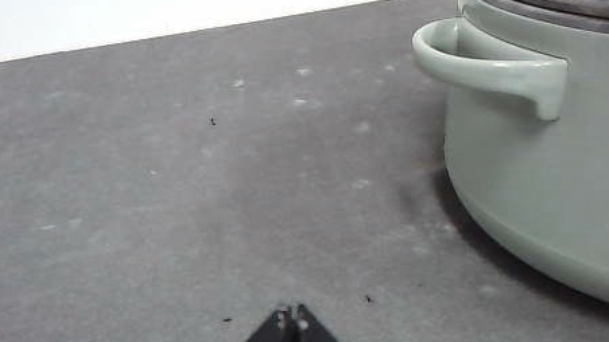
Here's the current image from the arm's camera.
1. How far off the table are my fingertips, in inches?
About 4.6 in
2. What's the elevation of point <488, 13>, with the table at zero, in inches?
About 5.1 in
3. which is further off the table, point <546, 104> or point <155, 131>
Point <546, 104>
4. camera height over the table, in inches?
About 8.3 in
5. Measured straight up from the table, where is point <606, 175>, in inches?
About 3.2 in
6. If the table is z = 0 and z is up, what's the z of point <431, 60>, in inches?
About 4.7 in
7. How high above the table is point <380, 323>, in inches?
About 0.0 in
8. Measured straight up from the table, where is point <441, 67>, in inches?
About 4.7 in
